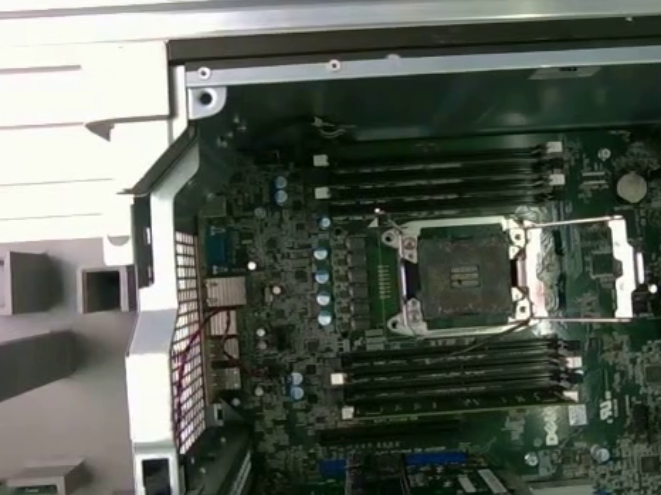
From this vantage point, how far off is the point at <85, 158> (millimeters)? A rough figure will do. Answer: 385 mm.
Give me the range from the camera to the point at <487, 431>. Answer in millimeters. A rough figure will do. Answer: 358 mm.
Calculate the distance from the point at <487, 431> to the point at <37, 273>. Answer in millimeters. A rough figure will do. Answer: 308 mm.
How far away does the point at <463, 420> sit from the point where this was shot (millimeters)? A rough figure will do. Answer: 358 mm.
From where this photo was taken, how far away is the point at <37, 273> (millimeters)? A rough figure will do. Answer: 365 mm.
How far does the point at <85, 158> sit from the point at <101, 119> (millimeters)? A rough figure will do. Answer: 187 mm.
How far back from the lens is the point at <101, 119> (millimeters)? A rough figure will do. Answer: 216 mm.
